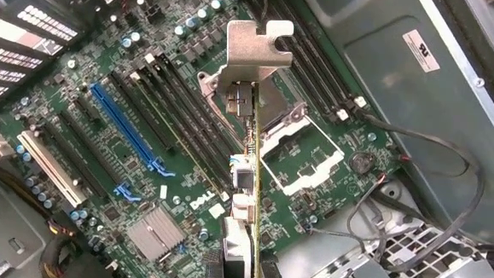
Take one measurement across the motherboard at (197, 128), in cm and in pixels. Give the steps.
True size ~ 28.9 cm
Edge pixels: (107, 15), (290, 245)
Size in pixels = sqrt((290 - 107)**2 + (245 - 15)**2) = 294 px
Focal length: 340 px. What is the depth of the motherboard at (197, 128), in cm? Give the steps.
Distance = focal length * true size / size in pixels = 340 * 28.9 / 294 = 33.4 cm
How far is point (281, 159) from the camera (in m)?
0.34
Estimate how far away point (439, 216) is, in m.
0.36
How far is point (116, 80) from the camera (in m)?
0.31
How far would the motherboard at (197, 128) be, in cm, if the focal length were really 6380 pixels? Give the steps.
Distance = focal length * true size / size in pixels = 6380 * 28.9 / 294 = 627.1 cm
